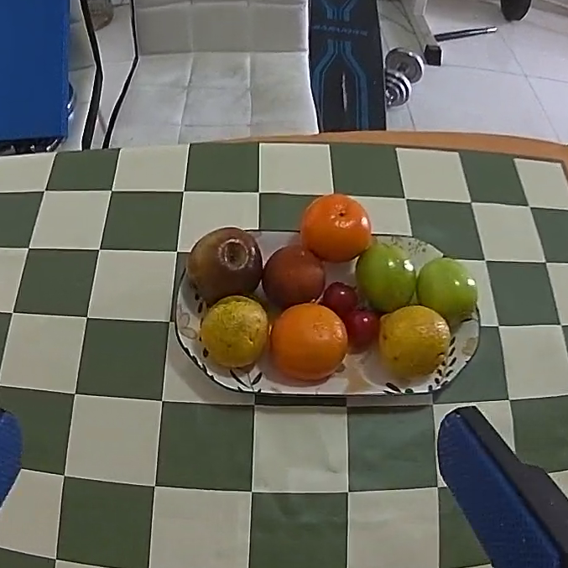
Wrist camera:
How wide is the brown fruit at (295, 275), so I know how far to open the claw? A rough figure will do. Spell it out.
five centimetres
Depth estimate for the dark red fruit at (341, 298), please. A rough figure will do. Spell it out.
forty-five centimetres
